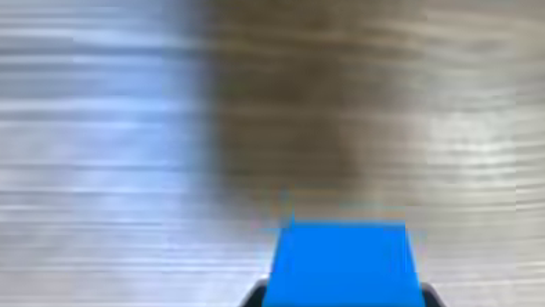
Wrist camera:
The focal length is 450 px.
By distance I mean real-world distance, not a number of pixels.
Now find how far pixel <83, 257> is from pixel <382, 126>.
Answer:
I get 3.6 inches.
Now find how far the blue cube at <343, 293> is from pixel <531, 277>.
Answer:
I get 3.2 inches.
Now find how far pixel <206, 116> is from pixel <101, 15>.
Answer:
I get 1.2 inches.
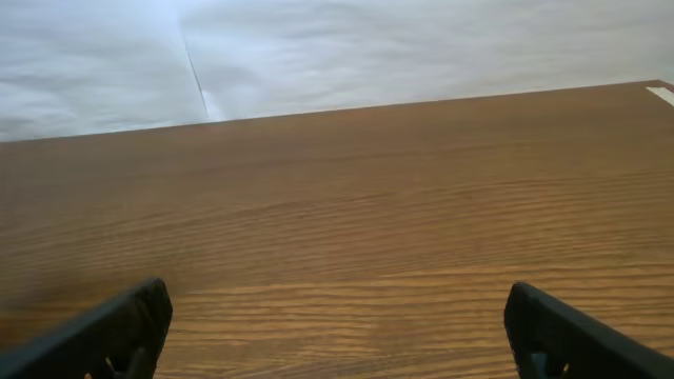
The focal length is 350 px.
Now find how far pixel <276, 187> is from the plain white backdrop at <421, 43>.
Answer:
I get 13.5 inches.
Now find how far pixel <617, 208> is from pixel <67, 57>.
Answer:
I get 31.3 inches.
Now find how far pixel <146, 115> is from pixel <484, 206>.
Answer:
I get 23.0 inches.
